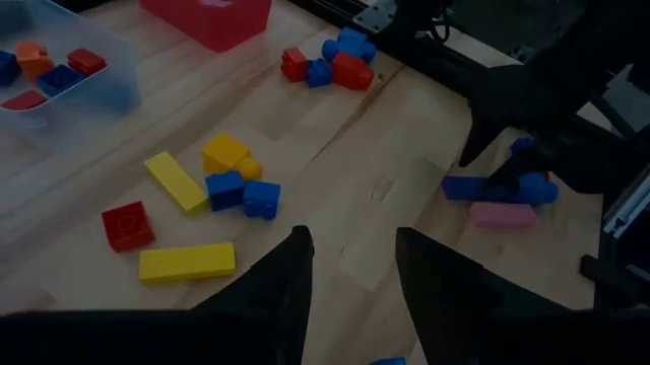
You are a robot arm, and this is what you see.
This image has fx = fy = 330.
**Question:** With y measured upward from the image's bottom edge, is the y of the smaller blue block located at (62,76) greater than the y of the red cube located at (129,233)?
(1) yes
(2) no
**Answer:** 1

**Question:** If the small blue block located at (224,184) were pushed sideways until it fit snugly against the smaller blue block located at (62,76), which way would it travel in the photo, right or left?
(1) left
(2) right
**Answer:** 1

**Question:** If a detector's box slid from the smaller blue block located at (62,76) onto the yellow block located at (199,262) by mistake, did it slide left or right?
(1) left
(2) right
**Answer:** 2

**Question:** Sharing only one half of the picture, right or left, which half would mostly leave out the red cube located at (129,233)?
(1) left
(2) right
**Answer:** 2

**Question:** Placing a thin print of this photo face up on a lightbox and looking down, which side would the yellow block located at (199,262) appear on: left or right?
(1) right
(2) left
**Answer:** 2

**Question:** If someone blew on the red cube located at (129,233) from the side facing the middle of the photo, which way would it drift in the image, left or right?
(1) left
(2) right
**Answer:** 1

